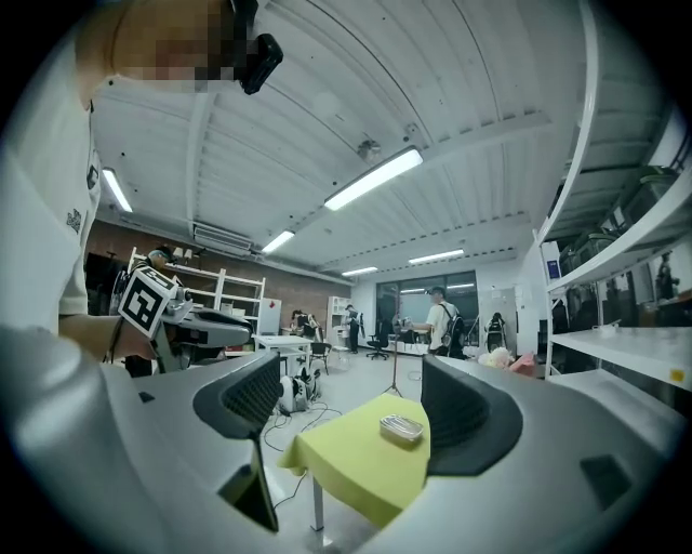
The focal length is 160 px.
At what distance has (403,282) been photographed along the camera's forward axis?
5.856 m

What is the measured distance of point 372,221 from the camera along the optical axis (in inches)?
114.14

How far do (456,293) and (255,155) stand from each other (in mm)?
5642

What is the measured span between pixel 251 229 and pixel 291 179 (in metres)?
1.925

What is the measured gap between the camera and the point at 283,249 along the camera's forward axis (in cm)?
431.3

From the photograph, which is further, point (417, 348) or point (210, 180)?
point (417, 348)

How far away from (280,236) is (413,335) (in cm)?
481.8

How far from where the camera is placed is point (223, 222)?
9.575ft

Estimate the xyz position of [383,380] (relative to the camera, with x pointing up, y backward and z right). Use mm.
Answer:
(-2018, -2868, 730)

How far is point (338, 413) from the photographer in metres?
1.696

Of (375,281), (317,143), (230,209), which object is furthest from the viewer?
(375,281)

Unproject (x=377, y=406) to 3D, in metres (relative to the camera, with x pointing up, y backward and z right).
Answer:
(-0.678, -0.724, 0.167)

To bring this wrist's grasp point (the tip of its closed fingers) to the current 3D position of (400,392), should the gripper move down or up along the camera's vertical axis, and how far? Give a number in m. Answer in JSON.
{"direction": "down", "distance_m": 1.841}

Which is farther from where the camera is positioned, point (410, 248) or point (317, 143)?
point (410, 248)

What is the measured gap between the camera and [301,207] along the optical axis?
256.1cm

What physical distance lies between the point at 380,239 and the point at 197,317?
364.5cm

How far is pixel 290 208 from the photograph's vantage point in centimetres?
259.2

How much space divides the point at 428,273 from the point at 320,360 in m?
4.214

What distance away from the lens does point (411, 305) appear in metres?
5.452

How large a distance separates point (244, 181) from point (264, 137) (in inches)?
32.62

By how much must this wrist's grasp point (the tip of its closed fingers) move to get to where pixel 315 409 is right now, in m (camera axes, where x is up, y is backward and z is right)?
(-1.641, -1.645, -0.388)

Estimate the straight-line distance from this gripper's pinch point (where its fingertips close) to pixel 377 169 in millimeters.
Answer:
1663

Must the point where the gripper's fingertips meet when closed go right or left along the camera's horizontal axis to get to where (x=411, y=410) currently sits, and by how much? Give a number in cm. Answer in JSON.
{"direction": "right", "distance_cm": 33.3}

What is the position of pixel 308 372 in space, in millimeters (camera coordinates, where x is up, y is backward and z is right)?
(-1466, -2283, -573)

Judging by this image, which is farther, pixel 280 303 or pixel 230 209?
pixel 280 303

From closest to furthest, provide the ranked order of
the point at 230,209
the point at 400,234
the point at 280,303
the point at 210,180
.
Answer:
the point at 210,180 → the point at 230,209 → the point at 400,234 → the point at 280,303

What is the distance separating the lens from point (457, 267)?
440.1cm
